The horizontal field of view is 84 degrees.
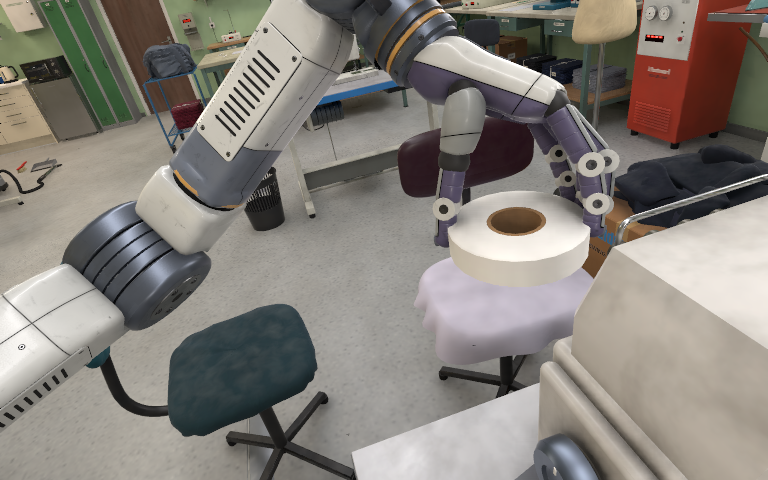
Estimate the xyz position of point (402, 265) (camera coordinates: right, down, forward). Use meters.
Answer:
(0.099, 0.137, 2.303)

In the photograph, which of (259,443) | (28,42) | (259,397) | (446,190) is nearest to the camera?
(446,190)

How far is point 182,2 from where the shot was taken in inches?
260.33

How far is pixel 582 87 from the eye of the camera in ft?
10.622

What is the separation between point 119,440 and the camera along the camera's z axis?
1635mm

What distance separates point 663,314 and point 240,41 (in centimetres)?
722.9

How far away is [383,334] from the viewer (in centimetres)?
188.4

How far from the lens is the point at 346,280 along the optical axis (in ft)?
7.454

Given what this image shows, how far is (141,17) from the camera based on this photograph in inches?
258.92

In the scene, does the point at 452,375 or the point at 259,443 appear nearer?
the point at 259,443

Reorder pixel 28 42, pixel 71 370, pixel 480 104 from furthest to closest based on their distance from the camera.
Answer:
pixel 28 42 → pixel 71 370 → pixel 480 104

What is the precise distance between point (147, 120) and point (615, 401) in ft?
25.861

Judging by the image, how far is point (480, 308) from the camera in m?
1.135

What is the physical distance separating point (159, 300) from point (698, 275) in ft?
1.492

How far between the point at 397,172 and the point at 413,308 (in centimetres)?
163.4

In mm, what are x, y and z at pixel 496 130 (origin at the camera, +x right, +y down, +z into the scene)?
(319, -311, 1221)

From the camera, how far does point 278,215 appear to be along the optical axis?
2.909 meters

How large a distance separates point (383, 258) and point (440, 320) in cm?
125.5

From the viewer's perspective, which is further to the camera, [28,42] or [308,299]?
[28,42]

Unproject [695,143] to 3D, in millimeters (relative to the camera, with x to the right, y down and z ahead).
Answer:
(2141, -663, 2956)

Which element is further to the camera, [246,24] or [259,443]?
[246,24]

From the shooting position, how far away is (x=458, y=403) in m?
1.527

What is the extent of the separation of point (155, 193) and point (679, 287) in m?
0.439
